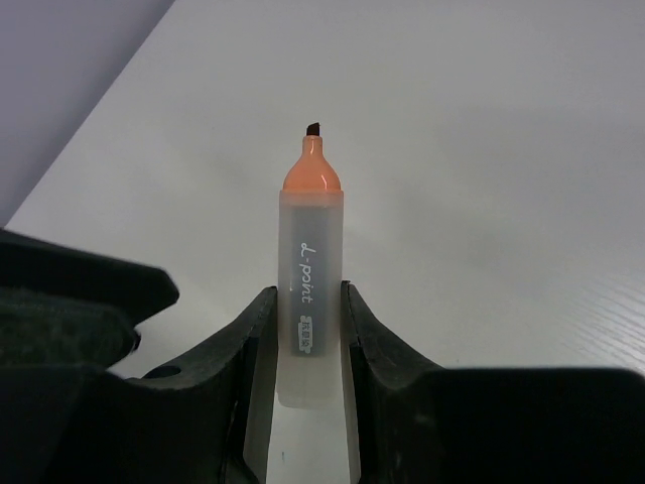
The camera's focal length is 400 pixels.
Operator: How much jaw opening does the orange-tipped white plastic pen require? Use a full sentence.
Robot: The orange-tipped white plastic pen is roughly 2.2 cm across.
Operator: I'd like the distance from the camera to the orange-tipped white plastic pen. Use a full sentence.
Robot: The distance between the lens and the orange-tipped white plastic pen is 14.0 cm.
Operator: Compute the real length of the orange-tipped white plastic pen. Use a full sentence.
Robot: At its longest, the orange-tipped white plastic pen measures roughly 10.4 cm.
